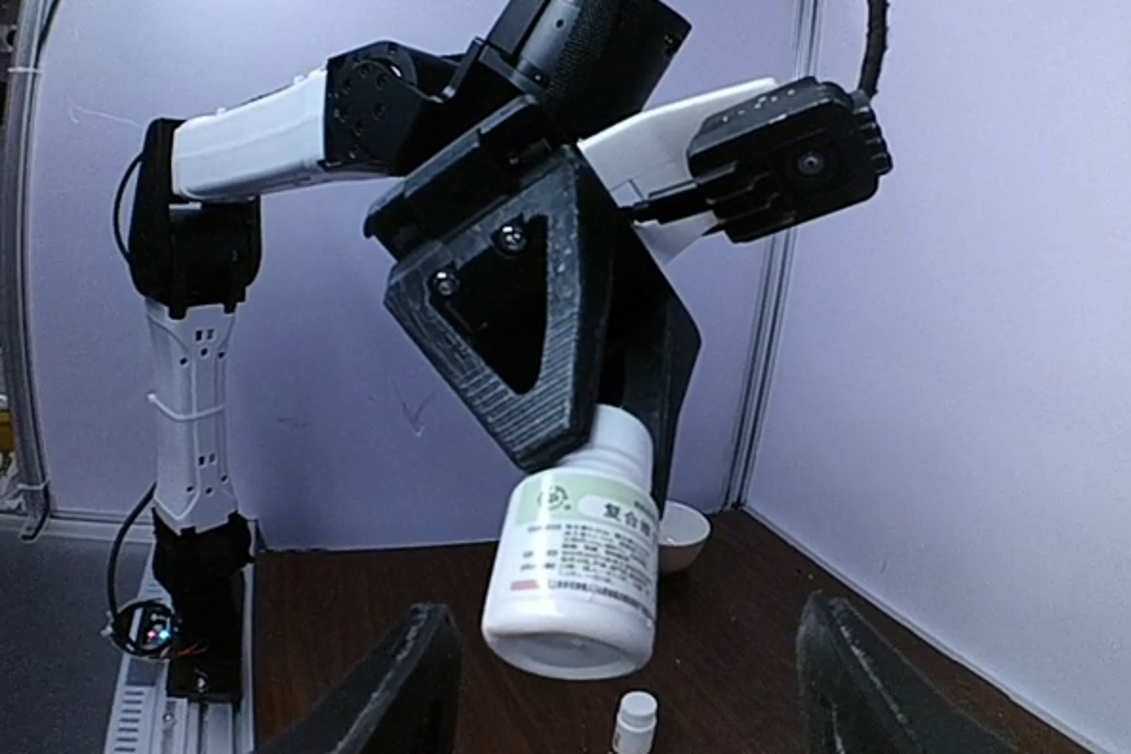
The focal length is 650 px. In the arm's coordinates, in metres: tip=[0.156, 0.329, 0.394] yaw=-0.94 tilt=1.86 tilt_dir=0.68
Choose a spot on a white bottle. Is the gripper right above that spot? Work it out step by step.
White bottle: at (568, 612)
Spot straight below the gripper: (628, 637)
Offset right in the image ~ -0.010 m
Offset up in the image ~ 0.000 m
Image right, in the arm's axes = (cos(yaw), sin(yaw)) = (cos(-0.94), sin(-0.94)) = (0.590, -0.808)
Image up, in the arm's axes = (-sin(yaw), cos(yaw)) = (0.808, 0.590)
Move = offset right * image right + offset up * image up = -0.010 * (0.590, -0.808) + 0.000 * (0.808, 0.590) = (-0.006, 0.008) m
Goal = tip + move = (0.156, 0.329) + (-0.006, 0.008) = (0.150, 0.337) m
Length of the move = sqrt((-0.006)**2 + 0.008**2) = 0.010 m
Lined up (within 0.02 m)? 0.010 < 0.02, so yes
